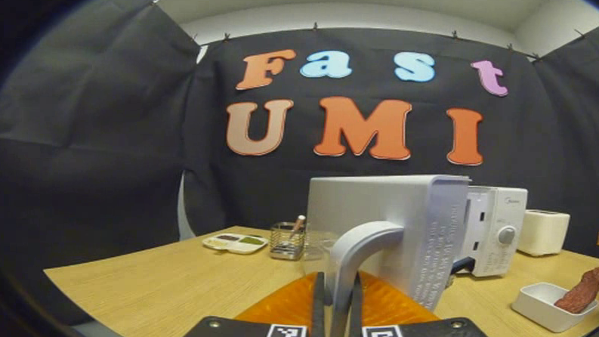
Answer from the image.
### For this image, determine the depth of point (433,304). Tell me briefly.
Close to 11.5 cm.

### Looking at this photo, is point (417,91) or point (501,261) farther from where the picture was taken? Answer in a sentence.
Point (417,91) sits farther back.

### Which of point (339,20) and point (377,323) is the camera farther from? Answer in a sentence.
I'd go with point (339,20).

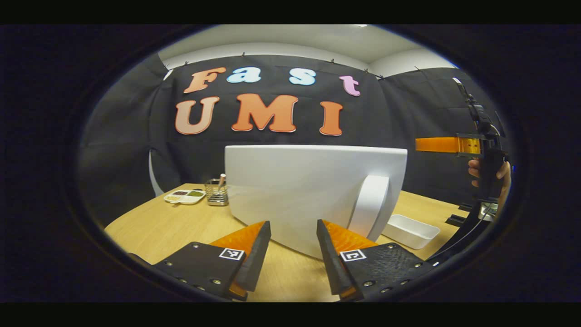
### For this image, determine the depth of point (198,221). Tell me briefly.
Close to 32.7 cm.

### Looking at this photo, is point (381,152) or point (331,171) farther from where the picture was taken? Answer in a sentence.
Point (331,171) sits farther back.

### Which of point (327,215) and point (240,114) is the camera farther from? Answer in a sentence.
I'd go with point (240,114).

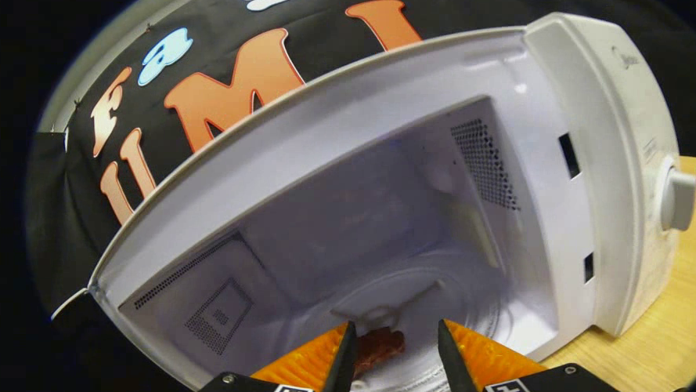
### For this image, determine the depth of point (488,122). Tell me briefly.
Close to 9.0 cm.

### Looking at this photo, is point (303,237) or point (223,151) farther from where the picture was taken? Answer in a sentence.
Point (303,237) sits farther back.

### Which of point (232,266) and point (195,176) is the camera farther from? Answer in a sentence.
I'd go with point (232,266).

